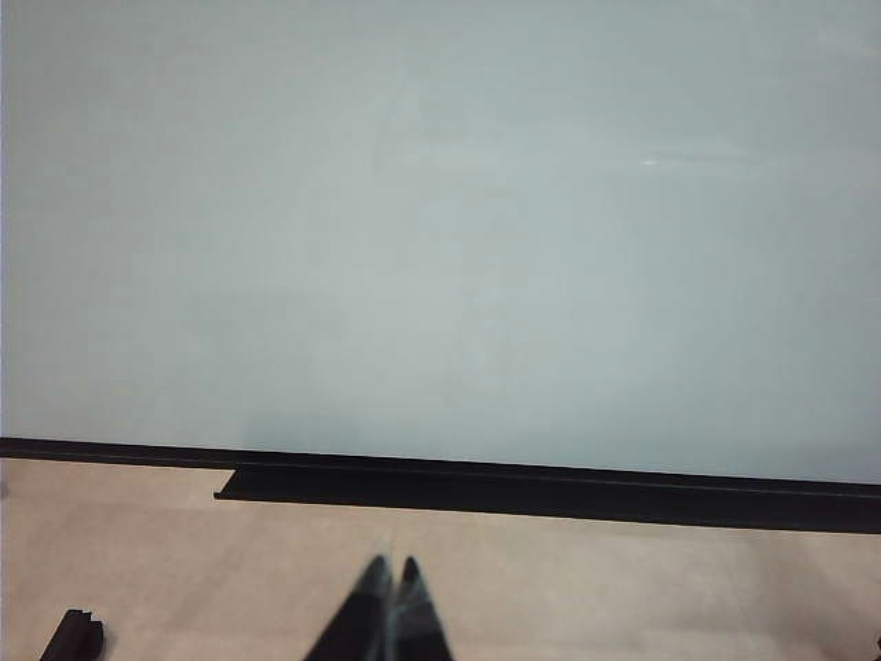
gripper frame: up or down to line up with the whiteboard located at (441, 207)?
Down

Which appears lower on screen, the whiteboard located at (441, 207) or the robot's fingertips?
The robot's fingertips

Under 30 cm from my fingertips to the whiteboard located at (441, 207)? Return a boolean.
False

